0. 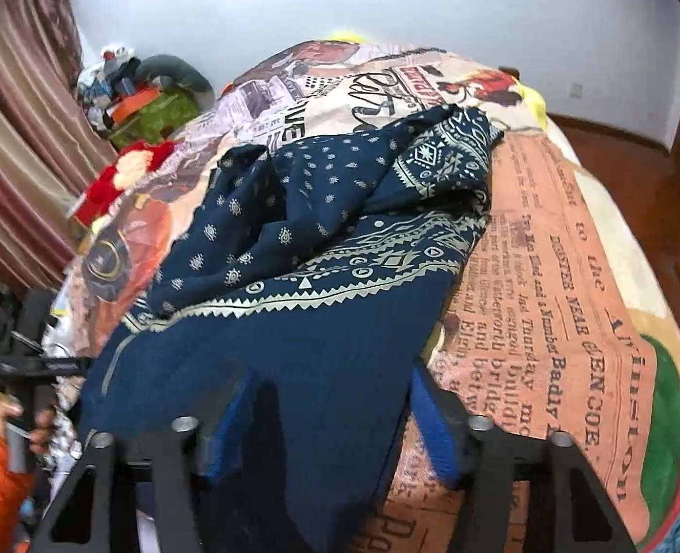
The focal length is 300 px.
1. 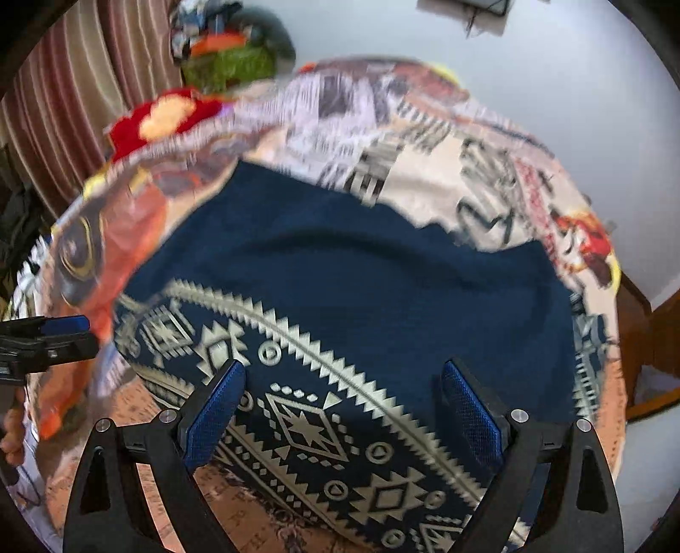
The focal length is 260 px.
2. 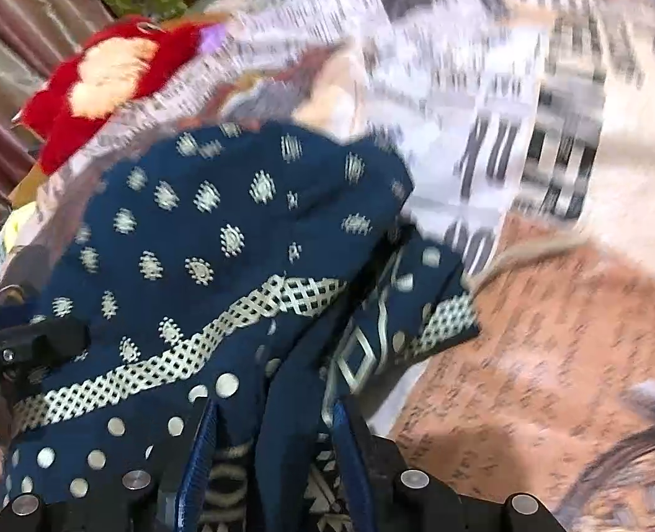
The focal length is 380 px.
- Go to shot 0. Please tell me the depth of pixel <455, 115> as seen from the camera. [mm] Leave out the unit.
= 291
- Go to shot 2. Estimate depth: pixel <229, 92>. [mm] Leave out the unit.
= 307
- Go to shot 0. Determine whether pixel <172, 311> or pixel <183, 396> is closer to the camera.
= pixel <183, 396>
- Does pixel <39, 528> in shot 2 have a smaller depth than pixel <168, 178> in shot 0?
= yes
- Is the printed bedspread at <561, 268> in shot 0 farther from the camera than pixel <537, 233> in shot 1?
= no
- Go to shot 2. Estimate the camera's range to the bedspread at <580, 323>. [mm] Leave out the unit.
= 151
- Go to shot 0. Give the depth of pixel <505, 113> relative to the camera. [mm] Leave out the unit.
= 363
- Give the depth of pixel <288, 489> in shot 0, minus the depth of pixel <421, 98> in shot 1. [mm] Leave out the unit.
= -336
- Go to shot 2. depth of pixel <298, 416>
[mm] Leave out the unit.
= 118
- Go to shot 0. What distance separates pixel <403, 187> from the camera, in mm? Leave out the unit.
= 268
